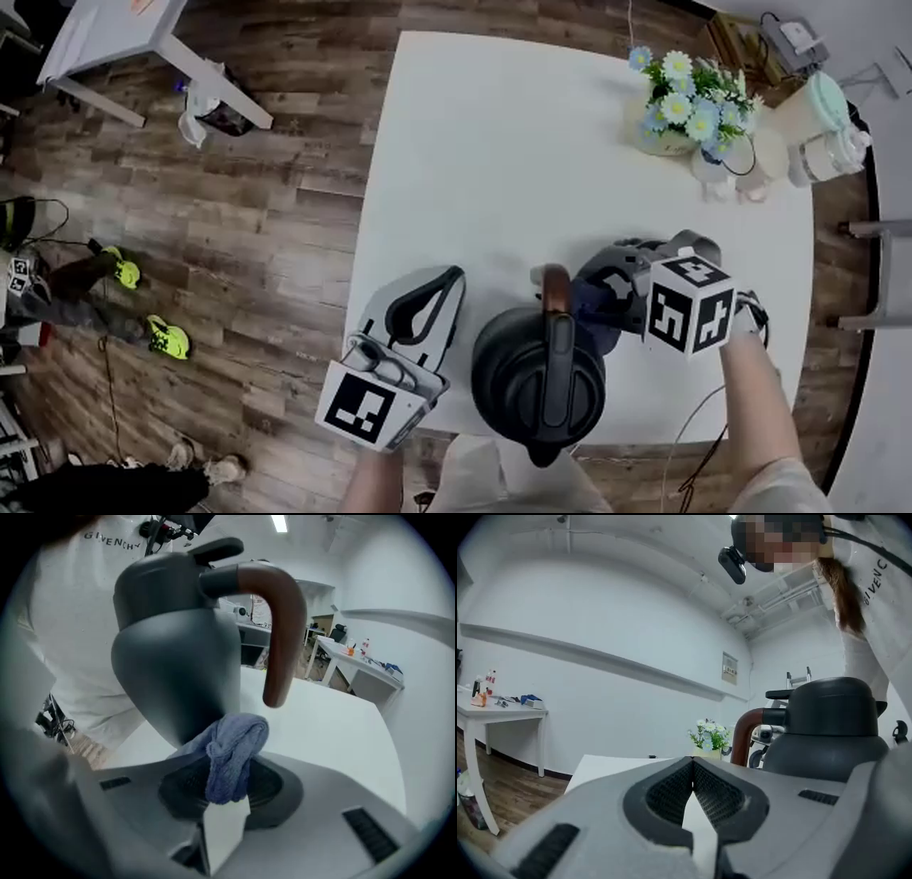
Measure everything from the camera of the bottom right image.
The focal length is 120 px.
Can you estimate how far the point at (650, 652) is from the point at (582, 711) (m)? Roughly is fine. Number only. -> 1.1
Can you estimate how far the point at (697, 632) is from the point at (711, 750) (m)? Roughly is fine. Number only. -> 2.0
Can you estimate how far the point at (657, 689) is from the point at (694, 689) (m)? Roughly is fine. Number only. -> 0.6
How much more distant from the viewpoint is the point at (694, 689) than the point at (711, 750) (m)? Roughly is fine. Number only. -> 1.5
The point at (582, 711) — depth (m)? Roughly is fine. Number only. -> 1.1
